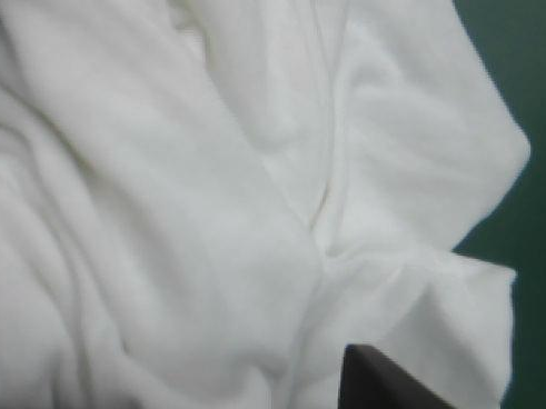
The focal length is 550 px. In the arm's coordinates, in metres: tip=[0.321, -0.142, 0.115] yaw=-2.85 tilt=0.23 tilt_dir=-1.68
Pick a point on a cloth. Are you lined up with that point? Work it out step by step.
Cloth: pixel (129, 243)
Spot straight below the gripper: (205, 383)
Gap right in the picture ≈ -0.014 m
Gap up in the picture ≈ 0.034 m
Picture right, in the arm's axes = (cos(yaw), sin(yaw)) = (cos(-2.85), sin(-2.85)) = (-0.958, -0.287)
Picture up, in the arm's axes = (-sin(yaw), cos(yaw)) = (0.287, -0.958)
Move = gap right · picture right + gap up · picture up = -0.014 · (-0.958, -0.287) + 0.034 · (0.287, -0.958) = (0.023, -0.029) m
Goal = tip + move = (0.321, -0.142) + (0.023, -0.029) = (0.344, -0.171) m
Length of the move = √(0.023² + (-0.029)²) = 0.037 m
Lined up (within 0.02 m)? 0.037 ≥ 0.02, so no
